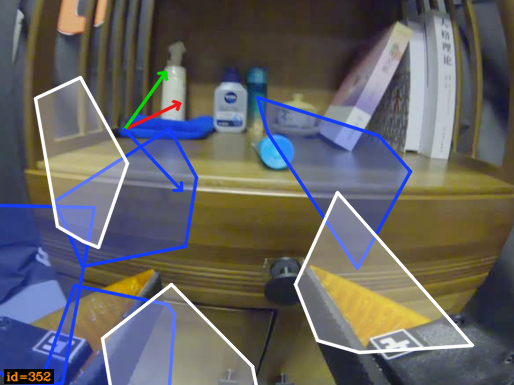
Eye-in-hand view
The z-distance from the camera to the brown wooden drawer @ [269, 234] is 231 mm.
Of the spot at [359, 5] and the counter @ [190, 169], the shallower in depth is the counter @ [190, 169].
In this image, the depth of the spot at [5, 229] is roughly 801 mm.
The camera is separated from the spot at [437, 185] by 228 mm.
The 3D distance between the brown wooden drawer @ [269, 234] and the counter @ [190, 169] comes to 96 mm.
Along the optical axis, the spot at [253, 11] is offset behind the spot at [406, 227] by 222 mm.
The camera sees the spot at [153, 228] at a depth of 233 mm.
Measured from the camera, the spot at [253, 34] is 471 mm away.
